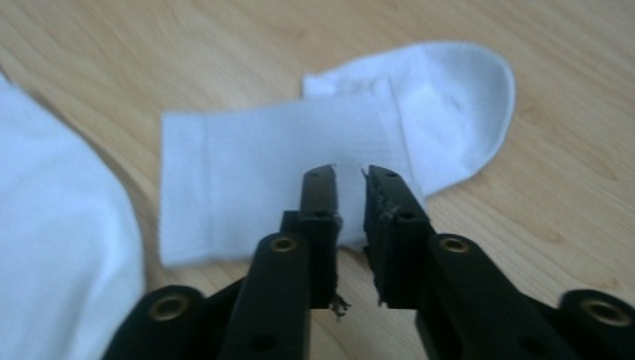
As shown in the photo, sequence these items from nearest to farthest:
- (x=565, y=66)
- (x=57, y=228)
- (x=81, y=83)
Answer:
(x=57, y=228)
(x=81, y=83)
(x=565, y=66)

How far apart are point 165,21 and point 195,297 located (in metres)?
0.172

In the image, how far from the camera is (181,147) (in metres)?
0.154

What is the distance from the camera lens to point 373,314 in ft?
0.466

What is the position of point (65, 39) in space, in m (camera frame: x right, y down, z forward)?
(-0.128, -0.071, 0.165)

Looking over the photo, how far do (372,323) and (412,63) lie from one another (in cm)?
13.9

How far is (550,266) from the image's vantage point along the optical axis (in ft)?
0.535

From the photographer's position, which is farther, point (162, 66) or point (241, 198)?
point (162, 66)

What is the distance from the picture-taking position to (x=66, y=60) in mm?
161

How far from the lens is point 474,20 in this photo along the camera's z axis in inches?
8.47

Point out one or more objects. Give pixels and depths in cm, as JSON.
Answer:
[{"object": "flat sock", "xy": [51, 225], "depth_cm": 13.2}]

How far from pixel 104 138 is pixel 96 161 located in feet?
0.046

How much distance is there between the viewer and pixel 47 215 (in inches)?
5.22

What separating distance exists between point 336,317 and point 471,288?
9.2 centimetres

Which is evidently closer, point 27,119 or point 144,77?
point 27,119

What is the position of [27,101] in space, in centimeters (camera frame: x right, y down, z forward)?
(-13.0, -3.5, 14.5)

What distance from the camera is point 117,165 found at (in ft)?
0.483

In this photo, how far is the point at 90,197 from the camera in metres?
0.137
